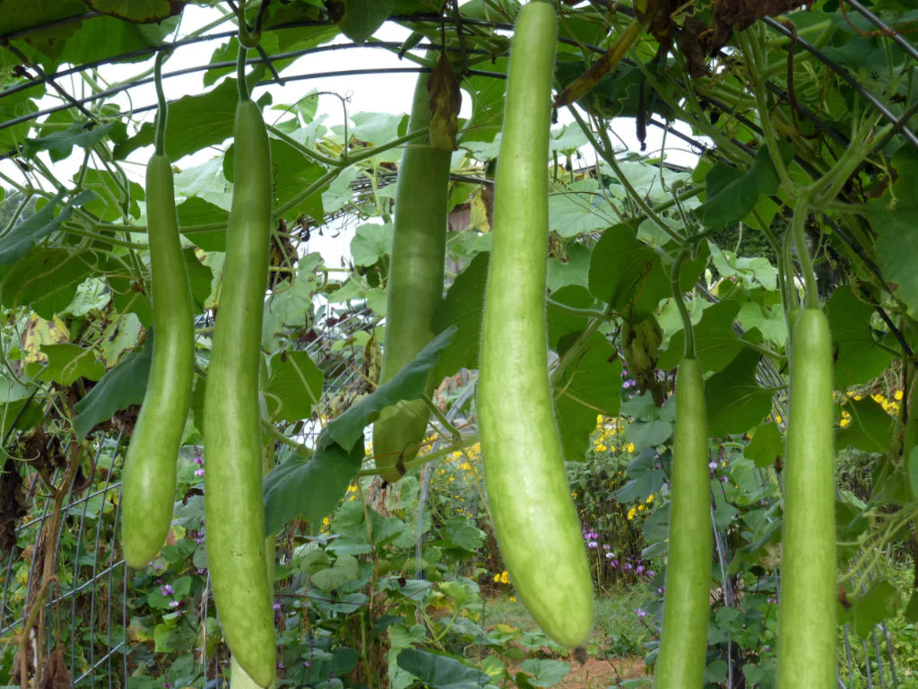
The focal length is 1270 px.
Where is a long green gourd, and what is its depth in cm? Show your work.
Position in the image: (165, 370)
Edge pixels: (143, 564), (161, 53)
Size in the image = √((161 - 143)² + (564 - 53)²) = 511 px
Actual size ≈ 39.3 cm
Depth = focal length × actual size / size in the image = 1270 × 39.3 / 511 = 97.7 cm
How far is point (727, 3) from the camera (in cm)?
99.5
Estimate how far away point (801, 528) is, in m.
0.936
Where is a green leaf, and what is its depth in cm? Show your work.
Position in the image: (386, 394)
Edge pixels: (320, 446), (454, 334)
Size in the image = √((454 - 320)² + (446 - 334)²) = 175 px
Actual size ≈ 16.3 cm
Depth = focal length × actual size / size in the image = 1270 × 16.3 / 175 = 118.3 cm
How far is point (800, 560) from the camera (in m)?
0.929
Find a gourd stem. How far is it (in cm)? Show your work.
Position in the image: (683, 305)
Edge pixels: (676, 257), (690, 358)
Size in the image = √((690 - 676)² + (358 - 257)²) = 102 px
Actual size ≈ 9.3 cm
Depth = focal length × actual size / size in the image = 1270 × 9.3 / 102 = 115.8 cm
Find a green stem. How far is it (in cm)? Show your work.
Position in the image: (622, 178)
Edge pixels: (569, 107), (679, 242)
Size in the image = √((679 - 569)² + (242 - 107)²) = 174 px
Actual size ≈ 18.0 cm
Depth = focal length × actual size / size in the image = 1270 × 18.0 / 174 = 131.4 cm
